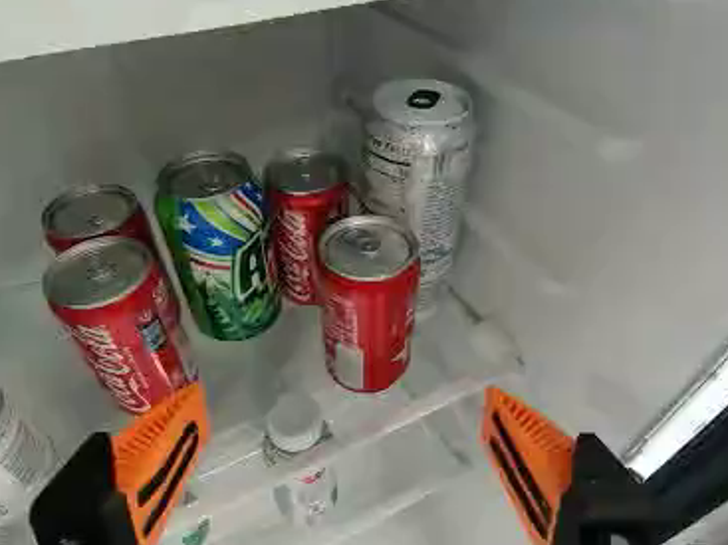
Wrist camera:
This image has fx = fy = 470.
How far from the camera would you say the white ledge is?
4.2 in
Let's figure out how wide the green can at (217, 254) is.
2.2 in
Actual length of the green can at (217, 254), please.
4.7 in
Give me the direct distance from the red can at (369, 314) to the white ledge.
6.9 in
